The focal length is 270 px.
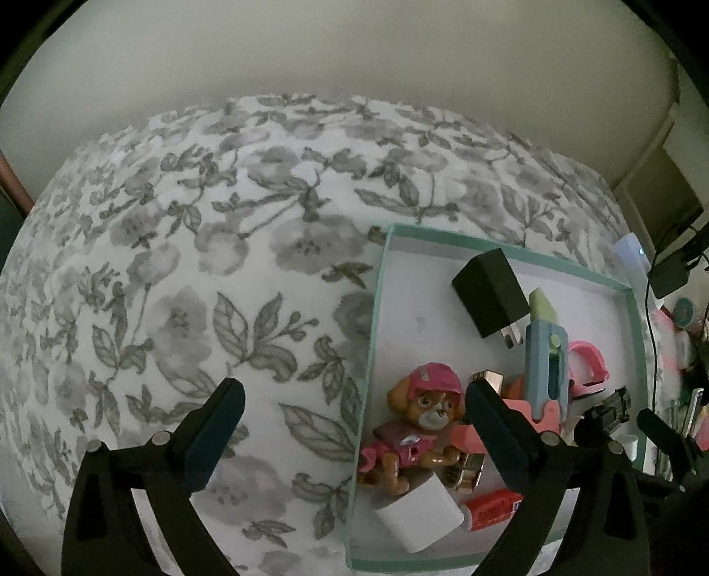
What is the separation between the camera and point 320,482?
0.146 metres

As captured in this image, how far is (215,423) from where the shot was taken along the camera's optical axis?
0.077 meters

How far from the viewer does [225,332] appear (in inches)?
7.16

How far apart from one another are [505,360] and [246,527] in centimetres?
22.2

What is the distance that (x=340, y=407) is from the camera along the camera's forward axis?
167 mm

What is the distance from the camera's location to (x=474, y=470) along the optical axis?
131 mm

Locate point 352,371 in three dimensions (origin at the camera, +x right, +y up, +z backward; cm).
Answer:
(-0.1, -4.4, -17.6)

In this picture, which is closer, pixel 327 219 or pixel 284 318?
pixel 284 318

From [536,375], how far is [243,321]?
202mm

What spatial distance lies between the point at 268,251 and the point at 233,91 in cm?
38.1

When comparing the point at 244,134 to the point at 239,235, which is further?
the point at 244,134

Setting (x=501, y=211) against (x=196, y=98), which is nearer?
(x=501, y=211)

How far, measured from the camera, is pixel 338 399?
16.9cm

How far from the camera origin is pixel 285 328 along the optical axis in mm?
185

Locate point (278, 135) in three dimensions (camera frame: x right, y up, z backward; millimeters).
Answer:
(-90, 202, -272)

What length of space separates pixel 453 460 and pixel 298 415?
100 millimetres

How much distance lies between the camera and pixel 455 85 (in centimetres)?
30.0

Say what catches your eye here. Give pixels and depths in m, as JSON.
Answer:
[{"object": "floral bedcover", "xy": [177, 265], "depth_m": 0.201}]
